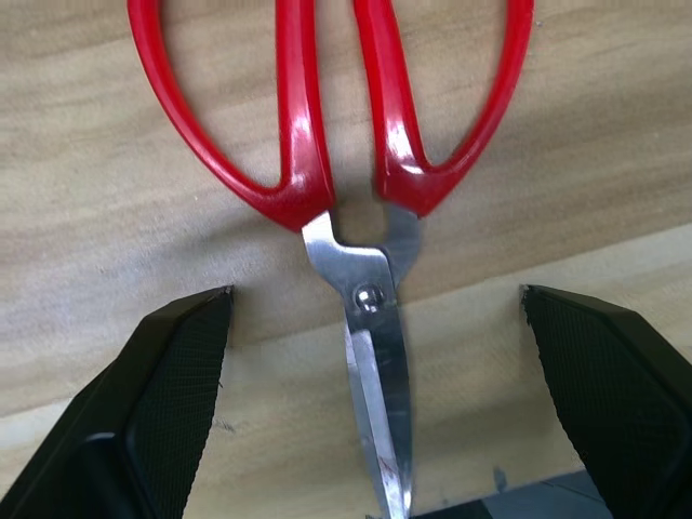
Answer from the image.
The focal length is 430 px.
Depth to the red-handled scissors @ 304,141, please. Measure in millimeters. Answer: 93 millimeters.
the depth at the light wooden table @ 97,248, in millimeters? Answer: 103 millimeters.
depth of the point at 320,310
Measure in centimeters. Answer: 10.6 centimeters.
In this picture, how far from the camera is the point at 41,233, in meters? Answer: 0.102 meters.
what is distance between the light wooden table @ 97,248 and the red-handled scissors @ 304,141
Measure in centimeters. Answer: 5.7 centimeters.
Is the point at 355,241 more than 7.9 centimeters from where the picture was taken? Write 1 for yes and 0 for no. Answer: 1
